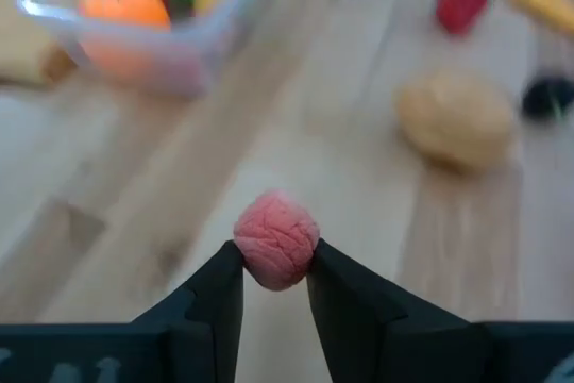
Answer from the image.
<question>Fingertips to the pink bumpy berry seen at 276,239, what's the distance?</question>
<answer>1.7 cm.</answer>
